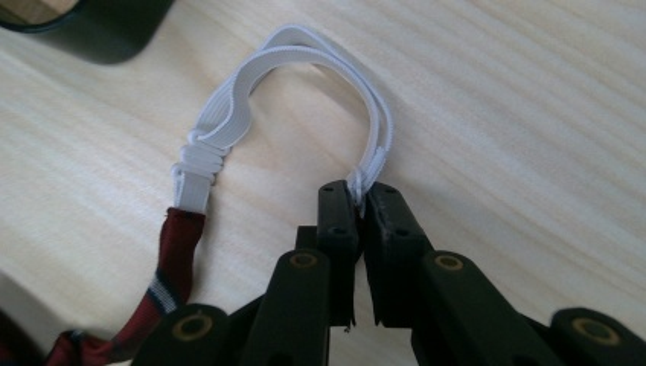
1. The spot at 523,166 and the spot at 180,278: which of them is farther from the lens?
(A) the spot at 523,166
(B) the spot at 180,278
(A) the spot at 523,166
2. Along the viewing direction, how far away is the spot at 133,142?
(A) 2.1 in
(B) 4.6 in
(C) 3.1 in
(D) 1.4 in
(B) 4.6 in
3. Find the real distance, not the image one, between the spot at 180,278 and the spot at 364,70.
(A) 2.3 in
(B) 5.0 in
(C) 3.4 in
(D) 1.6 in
(C) 3.4 in
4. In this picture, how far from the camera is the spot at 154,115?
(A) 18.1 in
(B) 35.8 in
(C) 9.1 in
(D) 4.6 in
(D) 4.6 in
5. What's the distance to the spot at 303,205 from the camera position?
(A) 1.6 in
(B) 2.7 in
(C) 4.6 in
(C) 4.6 in
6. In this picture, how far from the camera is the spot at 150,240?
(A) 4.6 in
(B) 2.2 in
(A) 4.6 in
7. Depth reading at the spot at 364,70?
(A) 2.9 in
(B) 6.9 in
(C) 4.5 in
(C) 4.5 in
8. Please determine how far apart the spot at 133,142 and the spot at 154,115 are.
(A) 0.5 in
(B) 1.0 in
(A) 0.5 in
